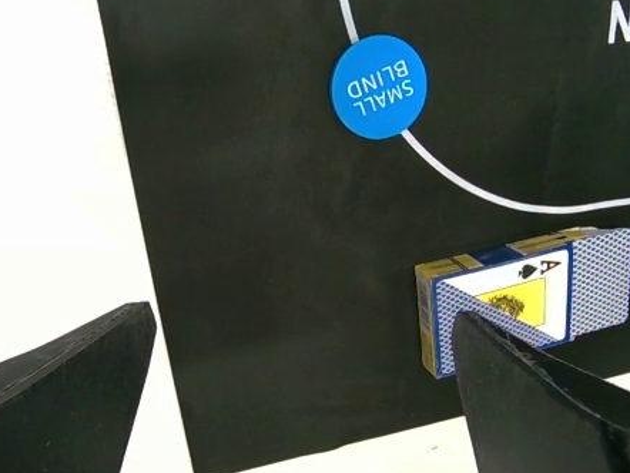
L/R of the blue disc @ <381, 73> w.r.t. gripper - Right
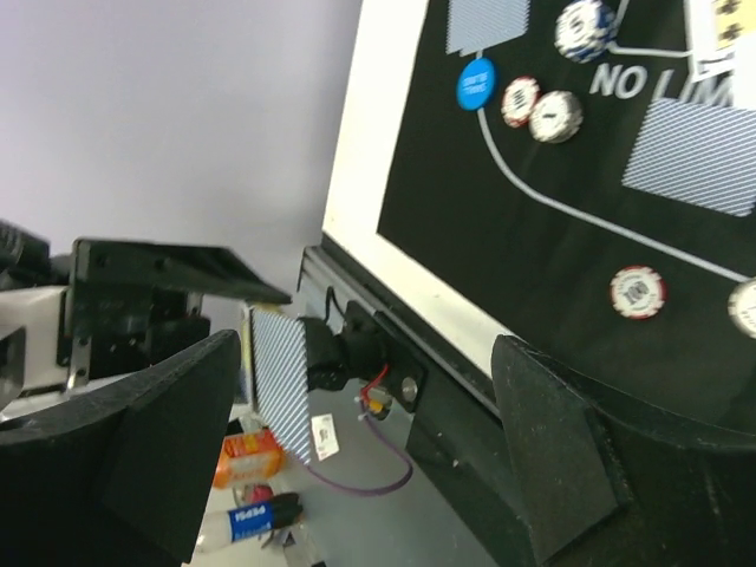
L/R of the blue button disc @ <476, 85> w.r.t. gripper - Right
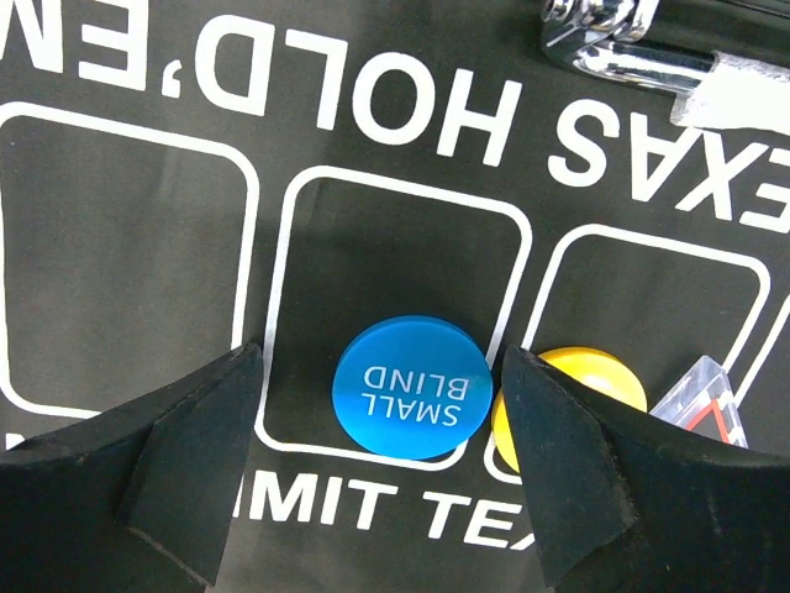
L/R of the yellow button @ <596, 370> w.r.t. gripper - Right
